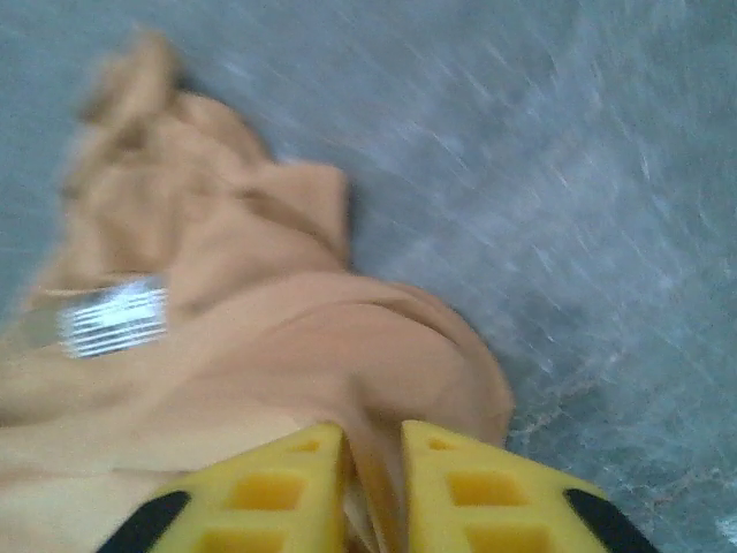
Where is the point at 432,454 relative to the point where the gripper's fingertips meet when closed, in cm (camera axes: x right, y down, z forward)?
(0.9, -0.5, -1.9)

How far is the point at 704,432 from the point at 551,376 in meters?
0.05

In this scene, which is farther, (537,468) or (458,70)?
(458,70)

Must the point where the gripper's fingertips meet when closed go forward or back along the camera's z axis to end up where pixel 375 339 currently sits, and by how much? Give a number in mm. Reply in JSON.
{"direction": "forward", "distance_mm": 61}

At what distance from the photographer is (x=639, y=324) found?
0.17 meters

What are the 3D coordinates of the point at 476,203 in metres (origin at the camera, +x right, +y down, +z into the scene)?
(0.045, -0.030, 0.198)

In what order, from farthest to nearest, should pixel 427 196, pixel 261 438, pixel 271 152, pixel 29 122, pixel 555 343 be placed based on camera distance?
pixel 29 122 → pixel 271 152 → pixel 427 196 → pixel 555 343 → pixel 261 438

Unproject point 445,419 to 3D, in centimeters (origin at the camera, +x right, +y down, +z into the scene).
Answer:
(2.2, 4.5, 13.7)

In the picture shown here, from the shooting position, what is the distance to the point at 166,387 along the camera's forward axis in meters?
0.20

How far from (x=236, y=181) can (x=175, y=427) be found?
118 millimetres

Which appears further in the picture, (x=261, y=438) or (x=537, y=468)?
(x=261, y=438)

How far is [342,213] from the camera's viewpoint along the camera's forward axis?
0.710 ft

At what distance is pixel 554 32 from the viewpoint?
7.61 inches

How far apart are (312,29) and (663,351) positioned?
0.22 meters

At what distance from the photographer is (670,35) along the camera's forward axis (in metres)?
0.18

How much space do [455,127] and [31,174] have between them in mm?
293

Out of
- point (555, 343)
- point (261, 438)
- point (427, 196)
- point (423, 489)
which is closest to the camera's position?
point (423, 489)

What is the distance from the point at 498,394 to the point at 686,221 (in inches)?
3.83

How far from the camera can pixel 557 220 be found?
0.18 metres

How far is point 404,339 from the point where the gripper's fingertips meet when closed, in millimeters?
63

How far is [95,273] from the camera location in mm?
242

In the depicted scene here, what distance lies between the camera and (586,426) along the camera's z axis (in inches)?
6.82

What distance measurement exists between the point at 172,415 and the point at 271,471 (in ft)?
0.38

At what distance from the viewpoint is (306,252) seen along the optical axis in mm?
198

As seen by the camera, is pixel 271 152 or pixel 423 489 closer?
pixel 423 489

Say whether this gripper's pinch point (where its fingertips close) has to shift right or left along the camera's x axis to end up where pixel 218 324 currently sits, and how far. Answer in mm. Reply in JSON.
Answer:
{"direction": "left", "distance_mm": 66}

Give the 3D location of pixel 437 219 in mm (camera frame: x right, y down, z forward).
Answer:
(29, -24, 203)
